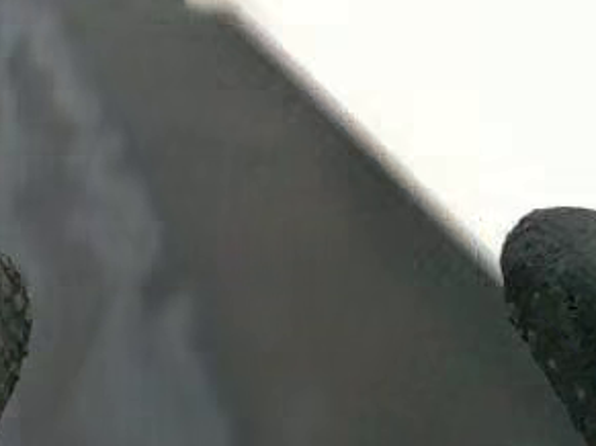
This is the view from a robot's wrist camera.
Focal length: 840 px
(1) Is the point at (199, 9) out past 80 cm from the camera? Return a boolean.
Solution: False
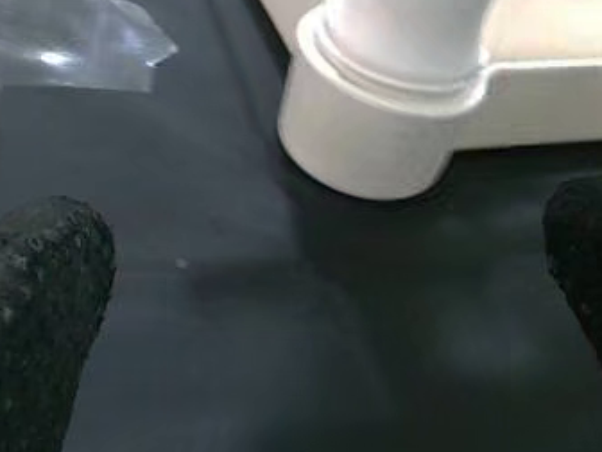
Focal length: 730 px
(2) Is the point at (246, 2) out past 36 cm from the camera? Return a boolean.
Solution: False
